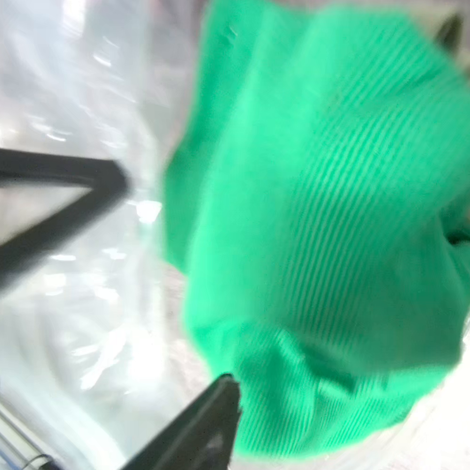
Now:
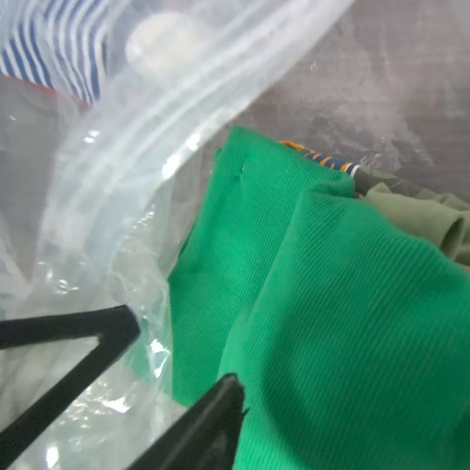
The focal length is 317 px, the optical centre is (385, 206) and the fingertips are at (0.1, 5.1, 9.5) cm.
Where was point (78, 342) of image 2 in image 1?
[72, 188]
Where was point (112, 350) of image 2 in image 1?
[102, 197]
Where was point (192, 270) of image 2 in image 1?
[193, 145]
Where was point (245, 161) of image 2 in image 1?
[234, 23]
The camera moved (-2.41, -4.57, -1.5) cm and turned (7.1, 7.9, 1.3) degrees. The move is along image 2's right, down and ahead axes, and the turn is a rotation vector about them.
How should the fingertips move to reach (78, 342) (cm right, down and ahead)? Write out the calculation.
Match in image 1: (72, 188)
Lens distortion: small, but non-square pixels can throw off triangulation
Depth ~ 14.1 cm
Right of the camera ~ -13.7 cm
Down from the camera ~ 5.7 cm
Offset = (right, down, depth) - fingertips = (-13.7, 5.7, 14.1) - (0.1, 5.1, 9.5) = (-13.8, 0.6, 4.6) cm
Between the fingers? no
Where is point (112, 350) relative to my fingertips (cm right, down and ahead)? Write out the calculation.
Match in image 1: (102, 197)
Lens distortion: small, but non-square pixels can throw off triangulation
Depth ~ 14.4 cm
Right of the camera ~ -12.4 cm
Down from the camera ~ 6.1 cm
Offset = (right, down, depth) - fingertips = (-12.4, 6.1, 14.4) - (0.1, 5.1, 9.5) = (-12.5, 1.0, 4.9) cm
Between the fingers? no
